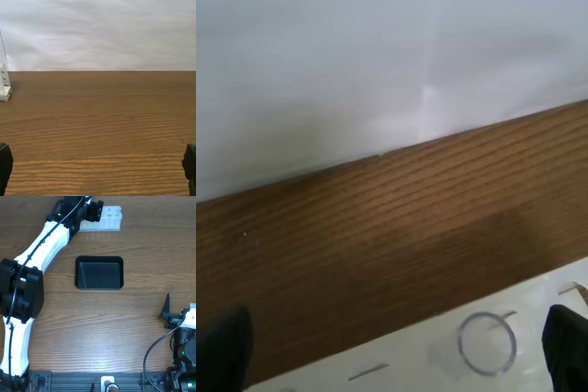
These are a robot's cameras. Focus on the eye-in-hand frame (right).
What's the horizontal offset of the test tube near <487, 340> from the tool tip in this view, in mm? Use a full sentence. The side offset from the fingertips to the test tube near <487, 340> works out to 34 mm to the right.
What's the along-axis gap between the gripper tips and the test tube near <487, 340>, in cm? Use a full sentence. The fingertips would come level with the test tube near <487, 340> after a forward move of 2.9 cm.
